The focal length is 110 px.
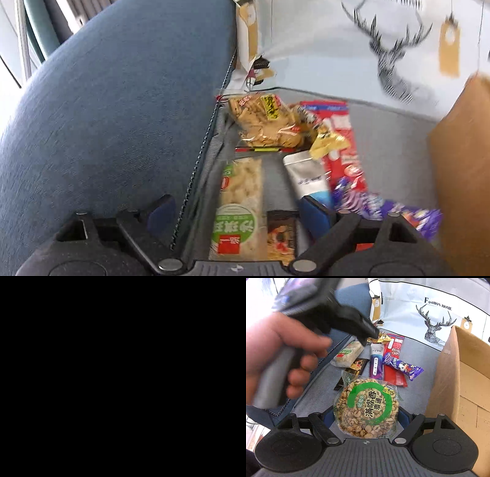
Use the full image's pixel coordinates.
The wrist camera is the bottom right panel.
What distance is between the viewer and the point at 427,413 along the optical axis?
0.201m

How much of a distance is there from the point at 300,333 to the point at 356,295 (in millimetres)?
364

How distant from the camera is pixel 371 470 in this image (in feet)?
0.124

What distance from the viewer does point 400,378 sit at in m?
0.263

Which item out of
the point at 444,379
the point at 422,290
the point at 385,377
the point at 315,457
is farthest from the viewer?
the point at 422,290

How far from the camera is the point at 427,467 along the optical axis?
34mm

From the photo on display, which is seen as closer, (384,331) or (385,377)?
(385,377)

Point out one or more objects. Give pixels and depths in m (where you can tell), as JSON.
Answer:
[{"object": "silver-purple stick pack", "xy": [376, 364], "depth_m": 0.291}, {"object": "dark brown bar", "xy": [355, 367], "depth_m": 0.291}, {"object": "red pack", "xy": [395, 347], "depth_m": 0.331}, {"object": "purple candy wrapper", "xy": [403, 367], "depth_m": 0.250}, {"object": "open cardboard box", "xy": [459, 377]}, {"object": "round puffed-grain cake pack", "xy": [368, 405], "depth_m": 0.117}]

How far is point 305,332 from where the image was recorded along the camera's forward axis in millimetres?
87

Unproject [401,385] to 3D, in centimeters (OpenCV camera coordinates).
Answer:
(8.0, 1.2, 25.4)

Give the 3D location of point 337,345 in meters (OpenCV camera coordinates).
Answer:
(-0.089, -0.106, 0.328)

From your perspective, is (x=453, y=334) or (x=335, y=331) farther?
(x=335, y=331)

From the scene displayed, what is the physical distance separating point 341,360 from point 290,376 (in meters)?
0.189

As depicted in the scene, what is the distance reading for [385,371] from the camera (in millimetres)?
283

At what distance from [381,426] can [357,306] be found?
38.1cm

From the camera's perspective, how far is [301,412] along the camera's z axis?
23.8 centimetres

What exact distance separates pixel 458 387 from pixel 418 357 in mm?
231

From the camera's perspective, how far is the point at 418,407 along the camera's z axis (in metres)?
0.234
